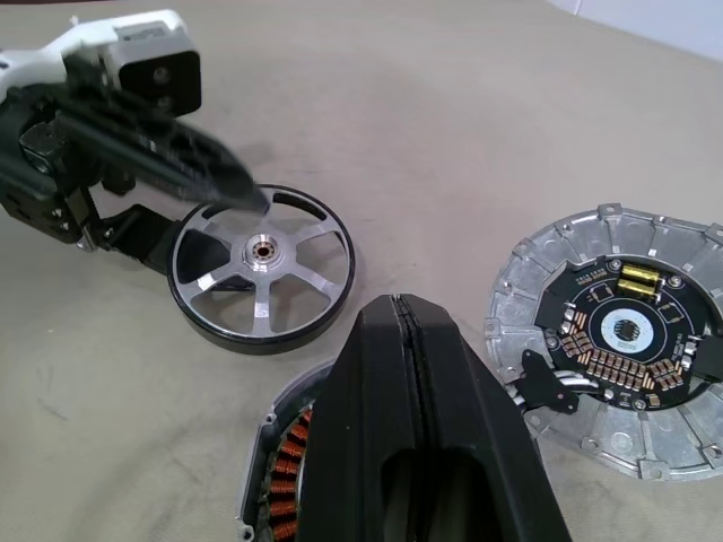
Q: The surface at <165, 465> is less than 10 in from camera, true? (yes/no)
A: yes
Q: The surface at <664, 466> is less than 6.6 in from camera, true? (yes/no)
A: yes
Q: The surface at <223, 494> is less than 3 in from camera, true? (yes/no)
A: no
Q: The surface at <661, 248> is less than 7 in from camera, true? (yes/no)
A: yes
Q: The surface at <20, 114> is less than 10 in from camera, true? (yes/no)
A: yes
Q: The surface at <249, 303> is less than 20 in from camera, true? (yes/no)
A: yes
